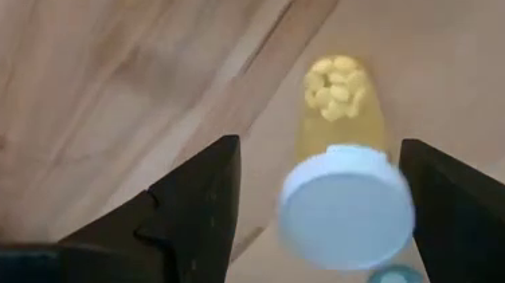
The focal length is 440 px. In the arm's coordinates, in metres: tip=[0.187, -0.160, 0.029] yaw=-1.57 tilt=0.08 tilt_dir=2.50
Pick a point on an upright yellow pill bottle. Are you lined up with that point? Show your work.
Upright yellow pill bottle: pixel (339, 162)
Where the gripper would land: (327, 161)
Error right in the picture ≈ 0.001 m
Error up in the picture ≈ 0.015 m
Picture right, in the arm's axes = (cos(yaw), sin(yaw)) = (cos(-1.57), sin(-1.57)) = (0.001, -1.000)
Picture up, in the arm's axes = (-sin(yaw), cos(yaw)) = (1.000, 0.001)
Move = error right * picture right + error up * picture up = 0.001 * (0.001, -1.000) + 0.015 * (1.000, 0.001) = (0.015, -0.001) m
Goal = tip + move = (0.187, -0.160) + (0.015, -0.001) = (0.202, -0.161) m
Distance to move = sqrt(0.015^2 + (-0.001)^2) = 0.015 m
Lined up (within 0.02 m)? 0.015 < 0.02, so yes
